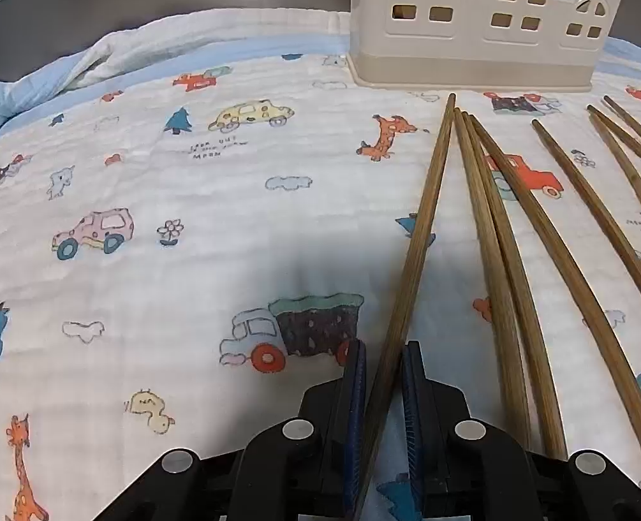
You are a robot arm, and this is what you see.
Can you tell how far the surface at <279, 291> is from the camera?
Answer: roughly 0.146 m
Can you tell how far the surface at <85, 174> is from the camera?
Answer: roughly 0.201 m
Can you tell how far the surface at <304, 345> is from the camera?
Answer: roughly 0.133 m
